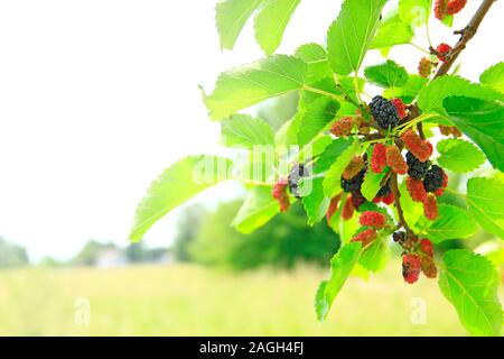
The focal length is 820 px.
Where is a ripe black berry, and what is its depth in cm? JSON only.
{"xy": [384, 112], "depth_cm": 52.9}
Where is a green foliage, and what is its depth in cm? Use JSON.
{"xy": [254, 84], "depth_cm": 54.4}
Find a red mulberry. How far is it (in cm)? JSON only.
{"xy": [417, 145], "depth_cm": 53.0}
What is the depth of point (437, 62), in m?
0.595
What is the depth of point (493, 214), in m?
0.575
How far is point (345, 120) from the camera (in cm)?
54.7
